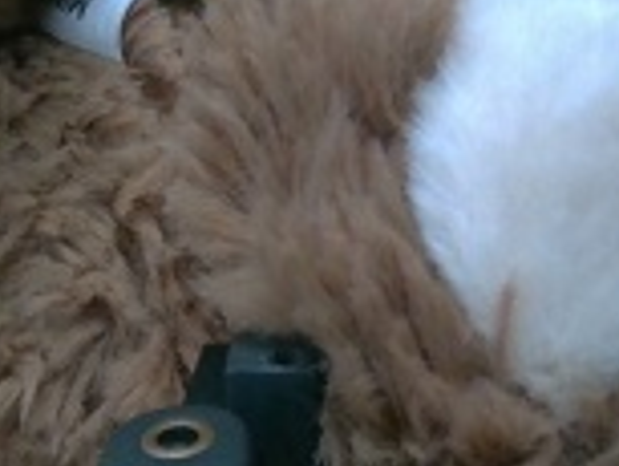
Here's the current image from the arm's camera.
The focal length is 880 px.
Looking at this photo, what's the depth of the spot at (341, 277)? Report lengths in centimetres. 7.4 centimetres.
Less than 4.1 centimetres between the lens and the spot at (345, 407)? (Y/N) N.
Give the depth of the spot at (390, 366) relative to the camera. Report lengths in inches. 2.8 inches.
